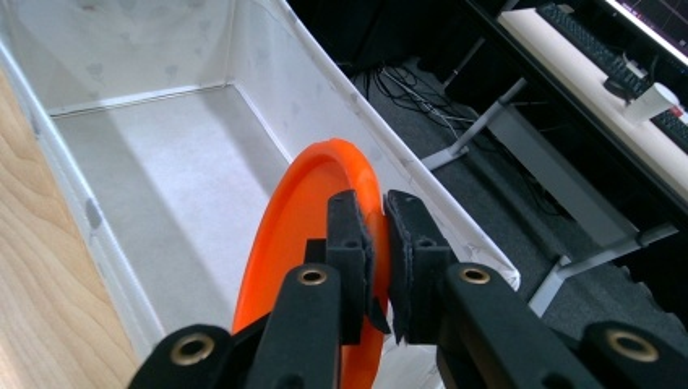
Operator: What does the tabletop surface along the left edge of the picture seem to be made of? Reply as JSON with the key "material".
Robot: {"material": "wood"}
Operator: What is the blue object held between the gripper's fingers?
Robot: The object held between the gripper's fingers is orange, not blue.
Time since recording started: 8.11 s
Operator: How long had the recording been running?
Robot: The recording had been running for 8.11 s.
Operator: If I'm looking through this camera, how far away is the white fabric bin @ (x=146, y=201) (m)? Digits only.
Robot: 0.42
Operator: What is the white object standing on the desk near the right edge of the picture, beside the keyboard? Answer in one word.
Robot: Cup
